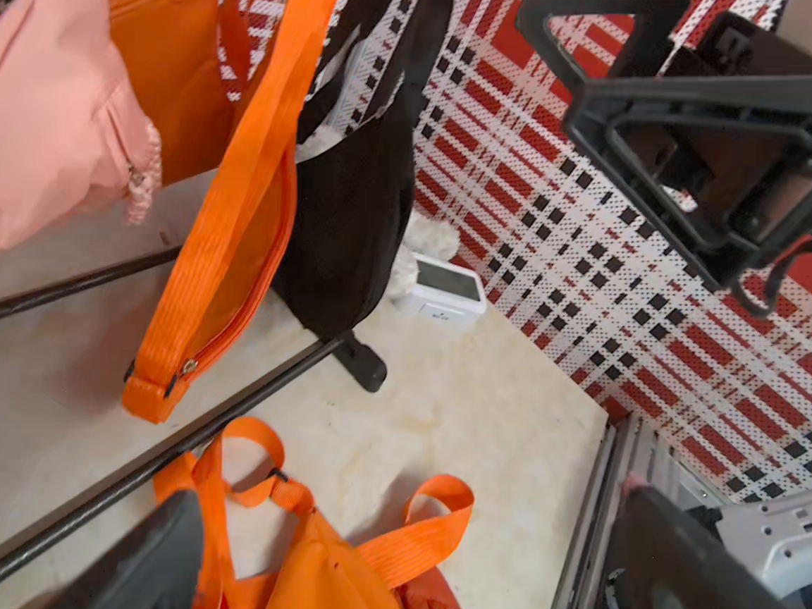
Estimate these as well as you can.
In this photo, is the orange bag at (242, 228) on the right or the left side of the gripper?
left
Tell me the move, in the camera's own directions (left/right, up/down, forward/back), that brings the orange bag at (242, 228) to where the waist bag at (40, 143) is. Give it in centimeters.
left by 6.3 centimetres; up by 3.3 centimetres; back by 8.0 centimetres
